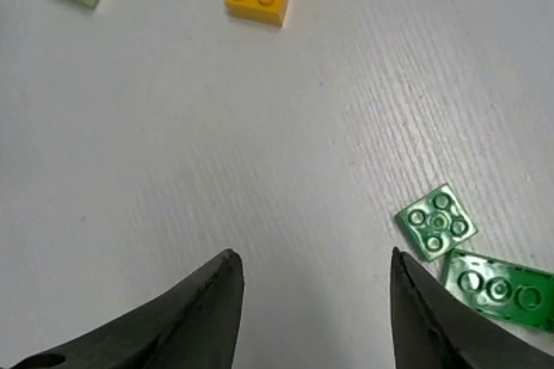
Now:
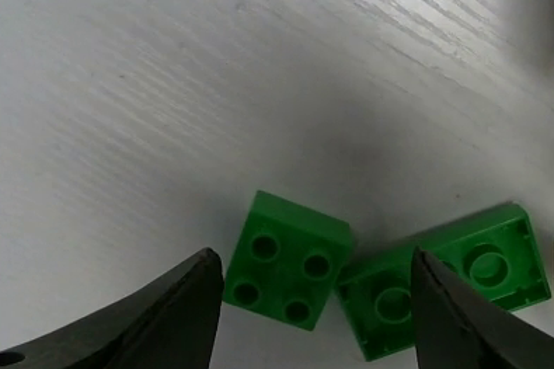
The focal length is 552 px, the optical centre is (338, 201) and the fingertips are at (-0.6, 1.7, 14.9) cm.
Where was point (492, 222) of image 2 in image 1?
[547, 273]
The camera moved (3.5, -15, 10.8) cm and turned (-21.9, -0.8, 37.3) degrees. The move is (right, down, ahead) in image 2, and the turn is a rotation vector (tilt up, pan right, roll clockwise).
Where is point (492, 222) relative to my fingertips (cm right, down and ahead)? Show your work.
In image 1: (547, 273)
Lens distortion: small
Corrected for the turn = (547, 273) rotated by (21.9, 0.8, -37.3) degrees = (501, -85)
Shift in y = -85 - 222 = -307 px
Pixels from centre = -85 - 201 = -286 px
Depth = (focal length * move down - pixels from centre * move ahead) / shift = (552 * (-15) - (-286) * 10.8) / (-307) = (-8280 - (-3088.8)) / (-307) = -5191.2 / (-307) = 16.9 cm
Right of the camera = (x - centre x) * depth / focal length = (492 - 338) * 16.9 / 552 = 4.7 cm
Down from the camera = (y - centre y) * depth / focal length = (222 - 201) * 16.9 / 552 = 0.6 cm
Offset = (right, down, depth) - fingertips = (4.7, 0.6, 16.9) - (-0.6, 1.7, 14.9) = (5.3, -1.1, 2.0) cm
Between the fingers? no
